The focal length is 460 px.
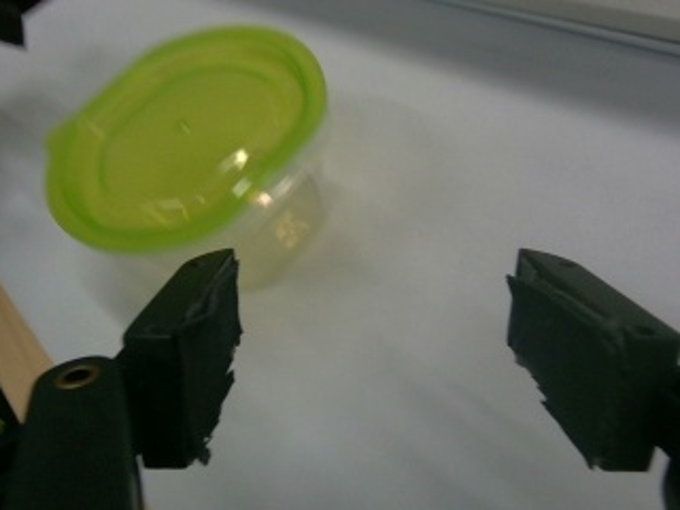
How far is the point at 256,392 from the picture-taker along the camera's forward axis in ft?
0.564

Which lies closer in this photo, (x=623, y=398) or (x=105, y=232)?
(x=623, y=398)

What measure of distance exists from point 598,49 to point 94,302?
259 mm

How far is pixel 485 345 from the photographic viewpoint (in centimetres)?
15.9

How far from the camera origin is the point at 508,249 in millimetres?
175

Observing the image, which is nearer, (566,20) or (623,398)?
(623,398)

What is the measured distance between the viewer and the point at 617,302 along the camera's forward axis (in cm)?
7.8

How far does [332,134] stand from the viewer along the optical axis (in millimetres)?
225

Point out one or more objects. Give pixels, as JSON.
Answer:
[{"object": "container", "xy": [188, 137]}]

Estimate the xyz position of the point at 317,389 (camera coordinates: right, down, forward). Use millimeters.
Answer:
(-8, 49, 166)

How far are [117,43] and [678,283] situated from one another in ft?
1.167

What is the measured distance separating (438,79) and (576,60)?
0.062 metres

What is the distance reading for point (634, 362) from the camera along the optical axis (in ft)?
0.222

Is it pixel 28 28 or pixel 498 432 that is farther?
pixel 28 28

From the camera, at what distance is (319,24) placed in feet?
0.894

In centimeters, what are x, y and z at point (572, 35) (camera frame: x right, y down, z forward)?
(11.0, -10.4, 21.8)

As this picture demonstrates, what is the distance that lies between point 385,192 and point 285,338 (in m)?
0.076

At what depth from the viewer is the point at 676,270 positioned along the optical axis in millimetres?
156
